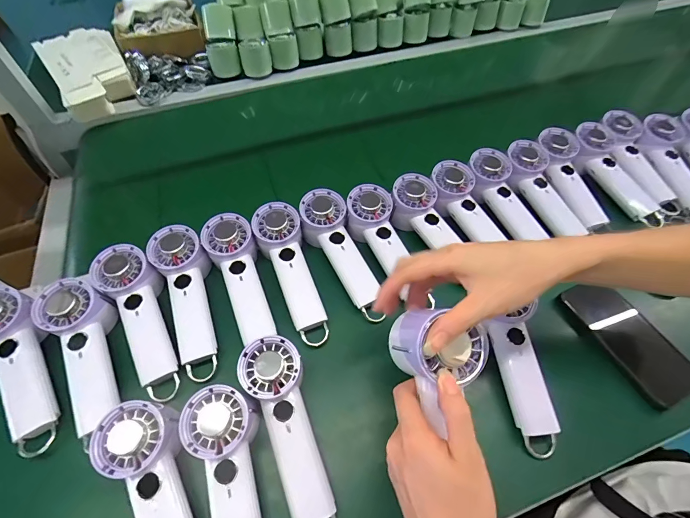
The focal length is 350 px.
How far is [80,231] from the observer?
1.976 ft

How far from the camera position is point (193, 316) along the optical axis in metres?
0.423

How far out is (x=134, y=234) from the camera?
701mm

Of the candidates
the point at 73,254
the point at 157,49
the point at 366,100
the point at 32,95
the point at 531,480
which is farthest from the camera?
the point at 366,100

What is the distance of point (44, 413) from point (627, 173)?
34.11 inches

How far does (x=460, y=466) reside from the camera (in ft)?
0.805

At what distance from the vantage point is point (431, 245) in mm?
505

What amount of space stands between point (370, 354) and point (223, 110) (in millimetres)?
840

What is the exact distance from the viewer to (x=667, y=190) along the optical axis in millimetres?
556

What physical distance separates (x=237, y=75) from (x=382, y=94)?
0.407 metres

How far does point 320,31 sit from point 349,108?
24.0cm

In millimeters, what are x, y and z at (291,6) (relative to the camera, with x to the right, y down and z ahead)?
(-119, -564, 775)

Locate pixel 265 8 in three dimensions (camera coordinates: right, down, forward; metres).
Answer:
(-0.179, -0.565, 0.782)

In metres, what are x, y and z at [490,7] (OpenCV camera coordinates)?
(0.427, -0.736, 1.015)

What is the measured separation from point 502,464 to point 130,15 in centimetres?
112.8

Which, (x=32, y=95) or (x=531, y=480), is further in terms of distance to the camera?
(x=32, y=95)

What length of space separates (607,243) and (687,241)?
0.074 meters

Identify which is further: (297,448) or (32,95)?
(32,95)

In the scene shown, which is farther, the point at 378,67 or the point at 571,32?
the point at 571,32

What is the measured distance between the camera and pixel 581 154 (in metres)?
0.568

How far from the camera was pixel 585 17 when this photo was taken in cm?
104.7

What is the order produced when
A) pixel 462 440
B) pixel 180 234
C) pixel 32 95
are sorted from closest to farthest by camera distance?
pixel 462 440, pixel 180 234, pixel 32 95

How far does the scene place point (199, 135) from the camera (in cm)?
102.7
